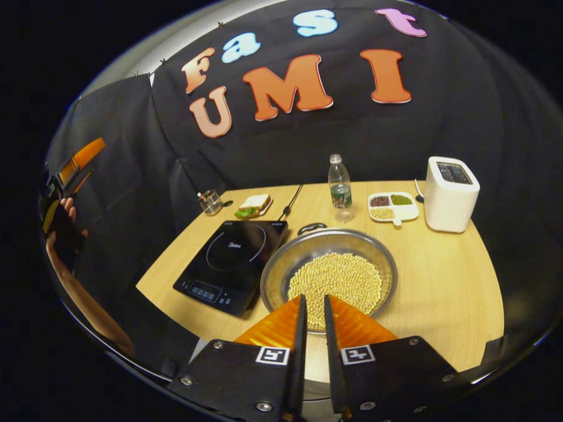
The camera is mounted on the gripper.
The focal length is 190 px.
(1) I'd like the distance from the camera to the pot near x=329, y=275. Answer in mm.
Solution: The distance from the camera to the pot near x=329, y=275 is 365 mm.
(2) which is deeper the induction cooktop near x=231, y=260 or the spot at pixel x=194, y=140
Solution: In terms of distance to the camera, between the induction cooktop near x=231, y=260 and the spot at pixel x=194, y=140 the larger belongs to the spot at pixel x=194, y=140.
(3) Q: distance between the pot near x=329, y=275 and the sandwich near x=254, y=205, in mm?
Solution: From the pot near x=329, y=275 to the sandwich near x=254, y=205 it is 439 mm.
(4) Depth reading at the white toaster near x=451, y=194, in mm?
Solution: The distance from the camera to the white toaster near x=451, y=194 comes out to 306 mm.
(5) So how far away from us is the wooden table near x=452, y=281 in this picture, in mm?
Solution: The wooden table near x=452, y=281 has a depth from the camera of 258 mm.
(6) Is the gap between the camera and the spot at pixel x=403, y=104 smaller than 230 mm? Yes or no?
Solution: No
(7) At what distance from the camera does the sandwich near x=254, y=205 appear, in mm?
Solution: The estimated depth of the sandwich near x=254, y=205 from the camera is 716 mm.
